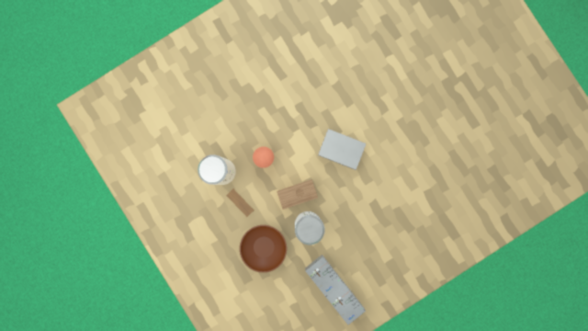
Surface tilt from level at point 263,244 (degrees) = 0
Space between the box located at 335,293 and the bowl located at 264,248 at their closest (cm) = 4.6
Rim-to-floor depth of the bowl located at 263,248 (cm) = 2.4
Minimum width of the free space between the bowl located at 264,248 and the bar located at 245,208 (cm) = 3.0
